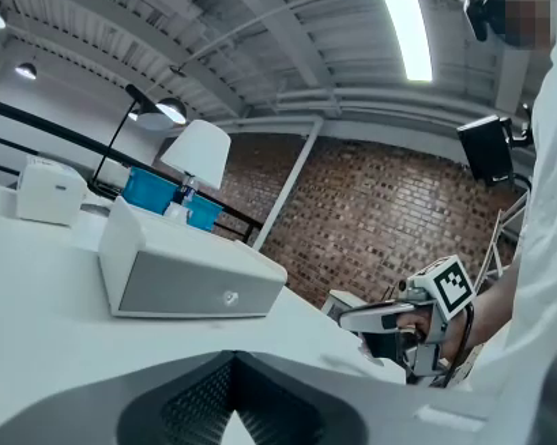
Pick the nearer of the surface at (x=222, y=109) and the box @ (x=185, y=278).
the box @ (x=185, y=278)
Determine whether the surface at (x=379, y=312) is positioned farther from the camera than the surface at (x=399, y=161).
nope
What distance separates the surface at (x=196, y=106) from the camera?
4.36 meters
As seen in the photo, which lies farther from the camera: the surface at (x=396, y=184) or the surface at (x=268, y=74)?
the surface at (x=268, y=74)
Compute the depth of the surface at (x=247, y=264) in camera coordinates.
0.27 meters
